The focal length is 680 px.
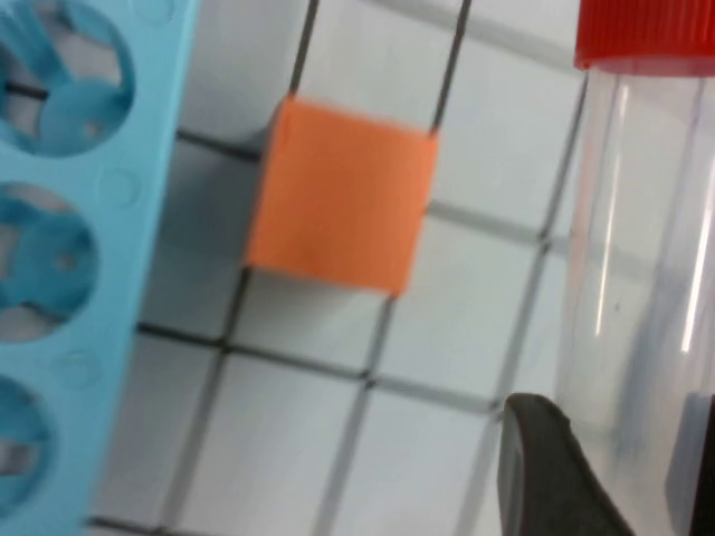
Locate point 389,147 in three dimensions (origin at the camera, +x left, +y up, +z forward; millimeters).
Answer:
(-6, 27, 148)

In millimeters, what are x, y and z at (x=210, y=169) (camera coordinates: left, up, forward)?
(39, 27, 176)

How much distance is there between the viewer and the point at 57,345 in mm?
119

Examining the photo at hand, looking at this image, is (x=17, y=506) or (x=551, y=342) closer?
(x=17, y=506)

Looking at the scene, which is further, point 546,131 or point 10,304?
point 546,131

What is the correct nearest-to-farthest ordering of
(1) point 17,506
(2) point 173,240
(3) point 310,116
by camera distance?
(1) point 17,506, (3) point 310,116, (2) point 173,240

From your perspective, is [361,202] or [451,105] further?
[451,105]

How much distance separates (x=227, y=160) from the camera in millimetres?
176

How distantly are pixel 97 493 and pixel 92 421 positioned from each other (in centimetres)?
6.1

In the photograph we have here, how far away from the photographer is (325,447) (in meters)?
0.181

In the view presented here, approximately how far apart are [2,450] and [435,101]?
0.140 metres

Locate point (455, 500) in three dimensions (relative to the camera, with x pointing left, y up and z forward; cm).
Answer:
(-2.6, -6.3, 18.8)

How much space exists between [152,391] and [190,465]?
0.070 feet

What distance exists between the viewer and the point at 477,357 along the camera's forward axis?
0.619 ft

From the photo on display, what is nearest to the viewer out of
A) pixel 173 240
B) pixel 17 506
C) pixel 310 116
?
pixel 17 506

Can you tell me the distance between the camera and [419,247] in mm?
186

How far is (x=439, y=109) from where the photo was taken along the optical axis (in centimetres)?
18.7

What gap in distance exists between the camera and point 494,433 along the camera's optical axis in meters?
0.190

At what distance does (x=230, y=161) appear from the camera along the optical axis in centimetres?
17.6

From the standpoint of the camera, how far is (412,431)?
0.185m

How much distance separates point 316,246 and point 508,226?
0.226ft

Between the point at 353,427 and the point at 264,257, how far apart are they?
0.205 ft

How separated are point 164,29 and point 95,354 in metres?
0.058
